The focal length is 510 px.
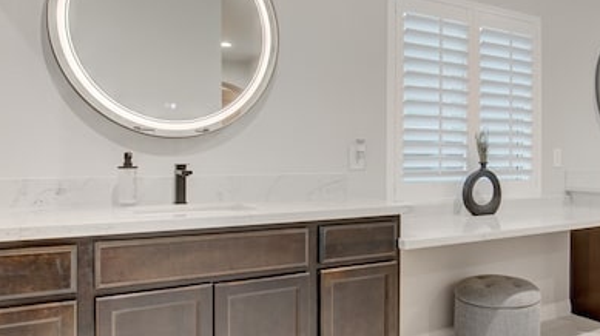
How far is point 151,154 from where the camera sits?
93.4 inches

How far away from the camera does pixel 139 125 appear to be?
2322mm

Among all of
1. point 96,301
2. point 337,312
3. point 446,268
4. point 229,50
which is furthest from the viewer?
point 446,268

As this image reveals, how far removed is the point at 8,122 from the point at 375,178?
171 cm

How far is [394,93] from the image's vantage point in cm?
290

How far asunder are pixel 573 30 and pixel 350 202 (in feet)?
8.12

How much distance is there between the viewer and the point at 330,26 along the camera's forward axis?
275cm

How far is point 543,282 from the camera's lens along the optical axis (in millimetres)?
3488

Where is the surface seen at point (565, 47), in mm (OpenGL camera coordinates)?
(1947, 891, -3547)

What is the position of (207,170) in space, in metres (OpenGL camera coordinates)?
(-0.42, -0.01, -2.45)

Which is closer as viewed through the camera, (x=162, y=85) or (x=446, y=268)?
(x=162, y=85)

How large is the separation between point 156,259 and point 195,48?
1.06 m

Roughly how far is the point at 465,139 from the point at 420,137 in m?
0.36

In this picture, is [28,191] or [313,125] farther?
[313,125]

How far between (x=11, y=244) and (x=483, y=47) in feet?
9.01

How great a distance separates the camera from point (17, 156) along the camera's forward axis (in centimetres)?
218

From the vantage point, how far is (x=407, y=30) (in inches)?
116

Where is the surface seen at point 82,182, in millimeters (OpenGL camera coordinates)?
(-880, -60, -2250)

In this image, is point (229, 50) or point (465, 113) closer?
point (229, 50)

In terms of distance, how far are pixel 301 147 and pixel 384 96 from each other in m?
0.60

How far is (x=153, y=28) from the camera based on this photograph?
237cm

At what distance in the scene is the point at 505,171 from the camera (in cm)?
327

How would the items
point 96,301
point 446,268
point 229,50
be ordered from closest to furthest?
point 96,301 → point 229,50 → point 446,268
